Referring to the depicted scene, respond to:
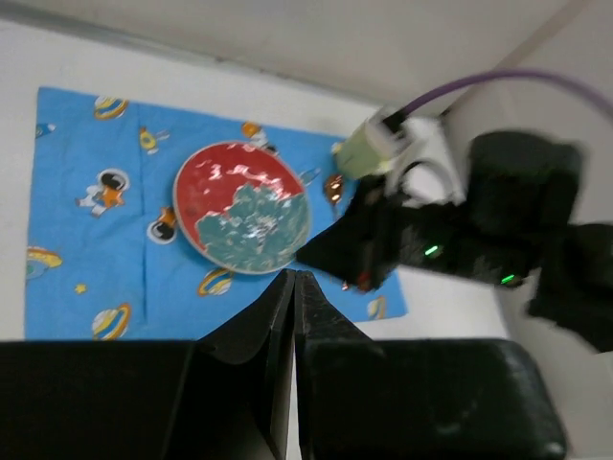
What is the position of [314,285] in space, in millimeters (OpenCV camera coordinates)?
(2, 16, 124)

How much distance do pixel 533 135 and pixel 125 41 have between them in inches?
23.77

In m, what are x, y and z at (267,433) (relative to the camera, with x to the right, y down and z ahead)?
(-0.008, 0.037, 0.069)

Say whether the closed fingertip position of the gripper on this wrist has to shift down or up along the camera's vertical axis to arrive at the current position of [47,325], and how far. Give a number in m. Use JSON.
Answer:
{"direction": "down", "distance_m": 0.083}

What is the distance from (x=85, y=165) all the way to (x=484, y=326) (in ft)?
2.50

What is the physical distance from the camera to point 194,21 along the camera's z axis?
60.1 cm

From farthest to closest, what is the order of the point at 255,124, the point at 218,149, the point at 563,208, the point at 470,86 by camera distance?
the point at 470,86 → the point at 255,124 → the point at 218,149 → the point at 563,208

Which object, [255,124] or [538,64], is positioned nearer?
[255,124]

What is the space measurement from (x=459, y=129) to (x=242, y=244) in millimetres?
701

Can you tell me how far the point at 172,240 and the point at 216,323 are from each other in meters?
0.13

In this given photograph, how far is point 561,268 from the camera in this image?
0.834 ft

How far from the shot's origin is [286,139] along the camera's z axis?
67.3 centimetres

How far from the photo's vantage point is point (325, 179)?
0.68 meters

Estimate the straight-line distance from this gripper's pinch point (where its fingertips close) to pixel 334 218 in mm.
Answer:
518

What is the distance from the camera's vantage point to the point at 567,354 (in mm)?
746

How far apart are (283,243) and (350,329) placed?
49.6cm

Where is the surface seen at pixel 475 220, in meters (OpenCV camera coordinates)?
(0.117, -0.010, 0.263)

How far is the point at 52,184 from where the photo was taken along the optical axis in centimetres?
45.9

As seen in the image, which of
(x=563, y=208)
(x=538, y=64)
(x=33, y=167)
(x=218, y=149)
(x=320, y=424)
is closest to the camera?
(x=320, y=424)

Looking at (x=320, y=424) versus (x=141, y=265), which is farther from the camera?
(x=141, y=265)

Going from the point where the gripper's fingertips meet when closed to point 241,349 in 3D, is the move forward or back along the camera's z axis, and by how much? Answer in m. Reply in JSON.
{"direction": "back", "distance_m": 0.077}

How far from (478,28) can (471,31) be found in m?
0.01

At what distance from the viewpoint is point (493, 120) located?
0.89m

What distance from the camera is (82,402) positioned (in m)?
0.03

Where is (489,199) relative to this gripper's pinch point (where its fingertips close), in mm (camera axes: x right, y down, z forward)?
(125, -40, 96)

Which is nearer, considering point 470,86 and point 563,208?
point 563,208

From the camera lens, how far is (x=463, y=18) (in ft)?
2.31
